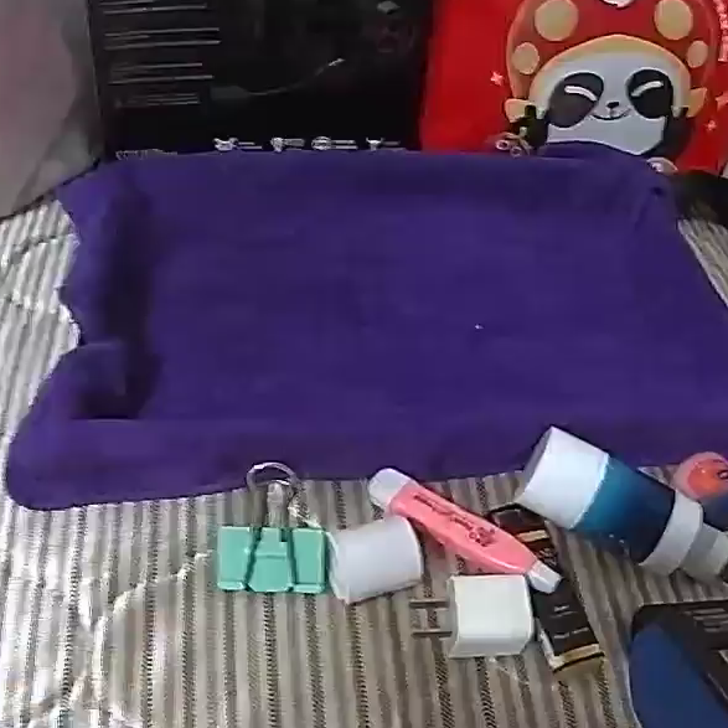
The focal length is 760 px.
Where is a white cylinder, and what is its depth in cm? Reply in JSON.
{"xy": [377, 556], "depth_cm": 28.1}
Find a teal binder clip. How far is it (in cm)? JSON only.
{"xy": [274, 556], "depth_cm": 29.2}
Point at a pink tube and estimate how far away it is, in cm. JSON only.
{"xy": [474, 538], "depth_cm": 29.5}
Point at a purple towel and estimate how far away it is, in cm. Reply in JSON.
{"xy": [329, 315], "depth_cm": 39.5}
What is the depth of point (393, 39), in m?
0.428
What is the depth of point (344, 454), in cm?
31.5
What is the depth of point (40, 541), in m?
0.308
